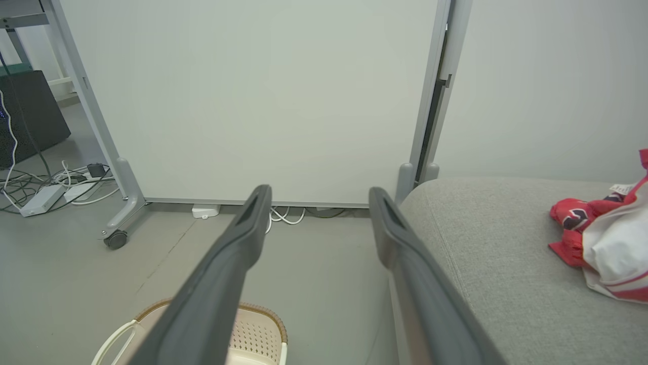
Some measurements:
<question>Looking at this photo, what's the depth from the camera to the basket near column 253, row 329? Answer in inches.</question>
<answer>approx. 19.1 in</answer>
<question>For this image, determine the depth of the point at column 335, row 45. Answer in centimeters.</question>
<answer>approx. 61.3 cm</answer>
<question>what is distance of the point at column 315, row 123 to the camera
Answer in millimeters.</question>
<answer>approx. 722 mm</answer>
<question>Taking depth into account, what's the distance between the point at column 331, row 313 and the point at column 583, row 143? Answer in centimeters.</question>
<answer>approx. 87.3 cm</answer>
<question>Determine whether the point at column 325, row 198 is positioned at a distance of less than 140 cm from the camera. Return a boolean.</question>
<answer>true</answer>
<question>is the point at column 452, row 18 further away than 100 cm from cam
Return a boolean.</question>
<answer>false</answer>
